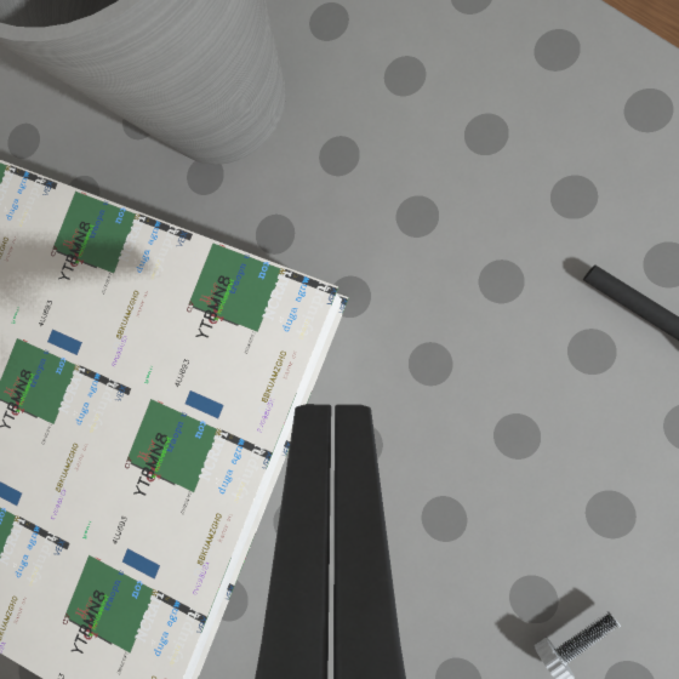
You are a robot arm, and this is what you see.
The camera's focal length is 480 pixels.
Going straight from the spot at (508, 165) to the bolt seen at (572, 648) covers 15.5 cm.
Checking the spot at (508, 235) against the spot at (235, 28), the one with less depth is the spot at (235, 28).
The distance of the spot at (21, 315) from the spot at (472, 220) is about 16.0 cm.
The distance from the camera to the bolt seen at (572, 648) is 14.6 cm.
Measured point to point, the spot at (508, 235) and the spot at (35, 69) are 20.3 cm apart.
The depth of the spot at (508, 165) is 16.6 cm.
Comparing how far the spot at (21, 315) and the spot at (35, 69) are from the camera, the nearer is the spot at (21, 315).
